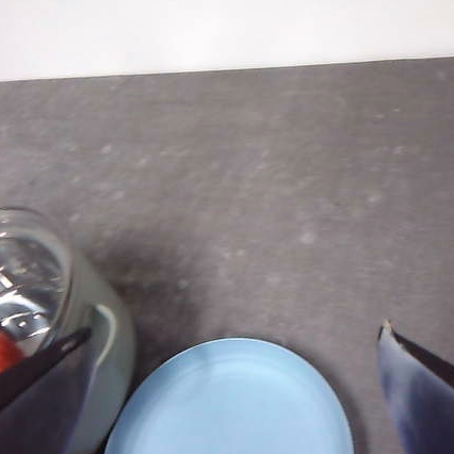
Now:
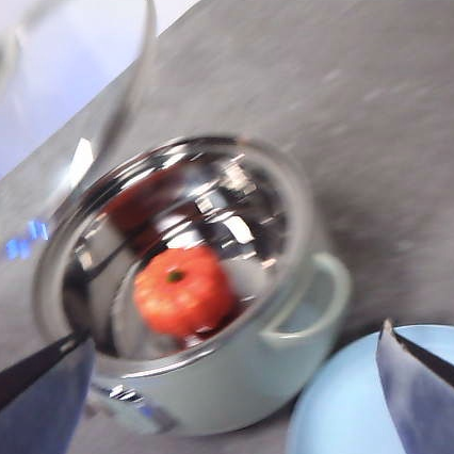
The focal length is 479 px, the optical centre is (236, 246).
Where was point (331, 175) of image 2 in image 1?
[117, 235]
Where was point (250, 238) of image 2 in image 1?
[40, 310]
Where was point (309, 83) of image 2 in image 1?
[87, 157]
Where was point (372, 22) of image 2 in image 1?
[135, 100]
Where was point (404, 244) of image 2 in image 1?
[183, 282]
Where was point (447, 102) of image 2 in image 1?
[201, 160]
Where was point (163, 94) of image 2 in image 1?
out of view
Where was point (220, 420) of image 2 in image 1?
out of view
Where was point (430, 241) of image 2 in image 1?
[202, 275]
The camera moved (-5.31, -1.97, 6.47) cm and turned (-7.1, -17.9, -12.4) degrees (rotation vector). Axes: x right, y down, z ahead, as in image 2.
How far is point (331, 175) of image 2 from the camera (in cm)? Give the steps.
Same point in image 1: (117, 235)
Lens distortion: small
Corrected for the turn = (117, 235) rotated by (7.1, 17.9, 12.4) degrees = (279, 167)
Parallax in x = 279 - 331 = -52 px
Pixels from centre = 279 - 236 = 43 px
Depth = (focal length · move right - pixels from centre · move ahead) / parallax = (479 · (-5.31) - 43 · 6.47) / (-52) = (-2543.49 - 278.21) / (-52) = -2821.7 / (-52) = 54.3 cm
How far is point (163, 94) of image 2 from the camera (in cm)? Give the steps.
Same point in image 1: out of view, so can't triangulate
Estimated depth ≈ 79.8 cm
